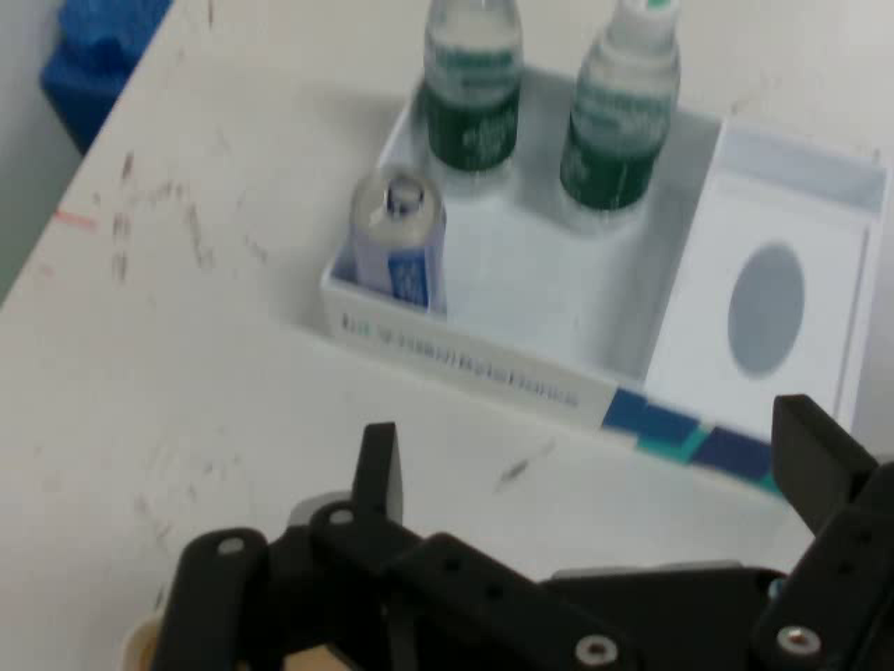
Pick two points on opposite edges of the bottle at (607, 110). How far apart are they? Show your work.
Actual size ≈ 5.7 cm
Edges: (572, 104), (670, 123)
Size in the image = √((670 − 572)² + (123 − 104)²) = 100 px
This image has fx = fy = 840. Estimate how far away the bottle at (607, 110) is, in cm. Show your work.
Distance from the camera = focal length × actual size / size in the image = 840 × 5.7 / 100 = 47.9 cm
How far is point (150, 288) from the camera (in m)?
0.568
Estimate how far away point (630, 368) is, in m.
0.542
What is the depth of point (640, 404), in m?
0.471
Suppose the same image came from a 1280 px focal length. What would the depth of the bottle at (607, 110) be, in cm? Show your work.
Distance from the camera = focal length × actual size / size in the image = 1280 × 5.7 / 100 = 73.0 cm
